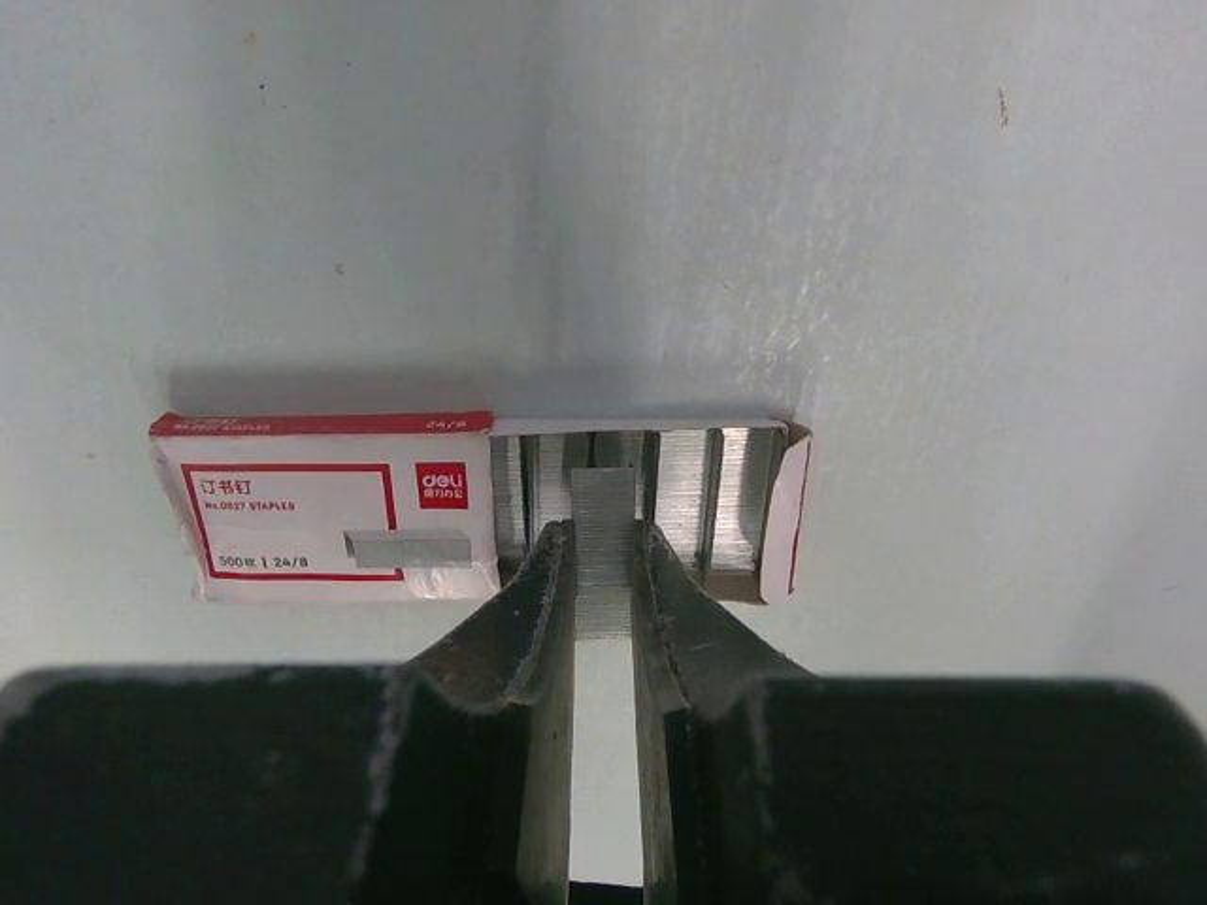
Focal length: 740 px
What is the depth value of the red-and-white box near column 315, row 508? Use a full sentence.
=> Looking through the camera, the red-and-white box near column 315, row 508 is about 14.8 centimeters away.
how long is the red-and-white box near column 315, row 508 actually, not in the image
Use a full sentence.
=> The longest measurement of the red-and-white box near column 315, row 508 is around 6.4 centimeters.
